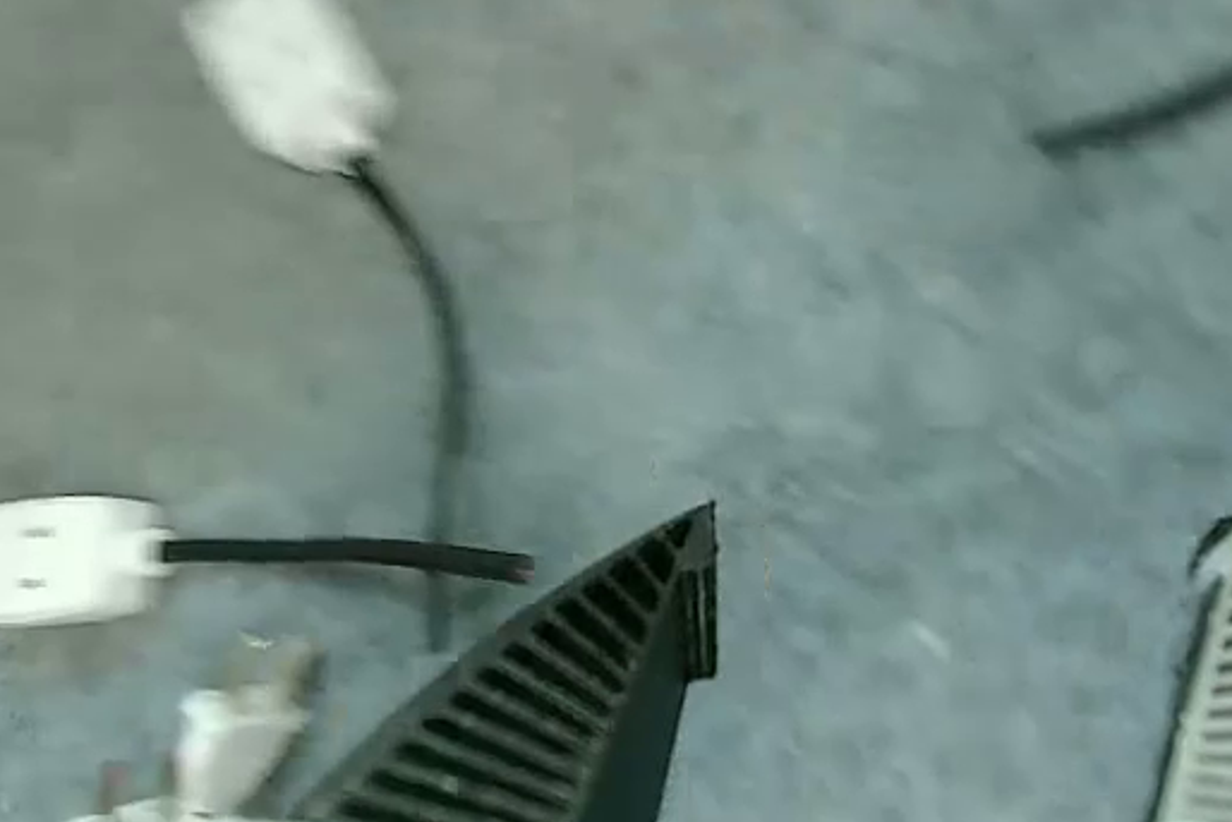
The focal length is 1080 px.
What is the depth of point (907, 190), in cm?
20.2
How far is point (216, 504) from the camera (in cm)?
25.9
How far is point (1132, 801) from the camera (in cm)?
16.5
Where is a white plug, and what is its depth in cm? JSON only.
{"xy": [288, 63], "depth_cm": 25.7}
